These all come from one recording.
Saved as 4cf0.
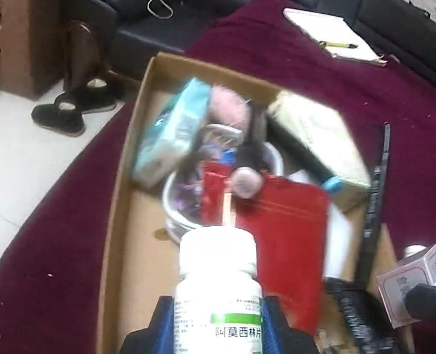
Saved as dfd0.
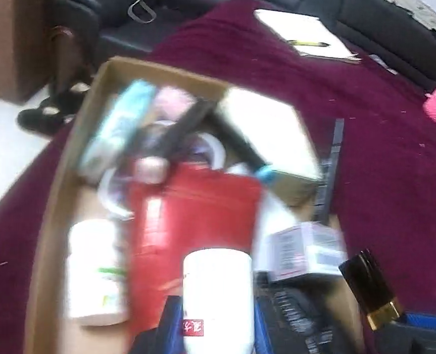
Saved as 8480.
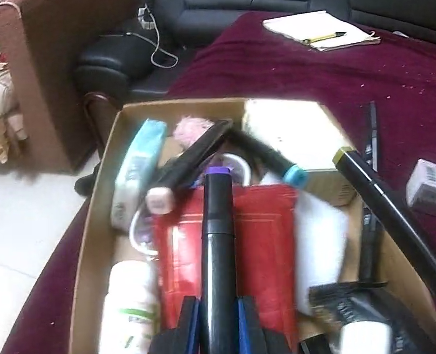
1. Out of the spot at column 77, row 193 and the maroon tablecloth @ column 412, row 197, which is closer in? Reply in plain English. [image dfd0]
The spot at column 77, row 193 is the nearer one.
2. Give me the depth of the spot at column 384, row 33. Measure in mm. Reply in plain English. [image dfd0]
Roughly 1313 millimetres from the viewpoint.
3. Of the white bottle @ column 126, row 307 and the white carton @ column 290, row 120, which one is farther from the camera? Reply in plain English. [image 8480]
The white carton is further.
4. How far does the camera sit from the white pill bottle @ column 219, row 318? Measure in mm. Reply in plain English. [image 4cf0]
92 millimetres, roughly.
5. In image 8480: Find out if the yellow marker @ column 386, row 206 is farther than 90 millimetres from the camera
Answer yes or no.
yes
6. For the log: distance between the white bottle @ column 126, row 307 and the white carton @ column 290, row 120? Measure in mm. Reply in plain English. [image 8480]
It's about 198 millimetres.
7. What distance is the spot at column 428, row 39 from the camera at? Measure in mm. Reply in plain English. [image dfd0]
Somewhere near 1262 millimetres.
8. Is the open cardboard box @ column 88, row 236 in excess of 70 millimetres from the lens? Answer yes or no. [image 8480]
yes
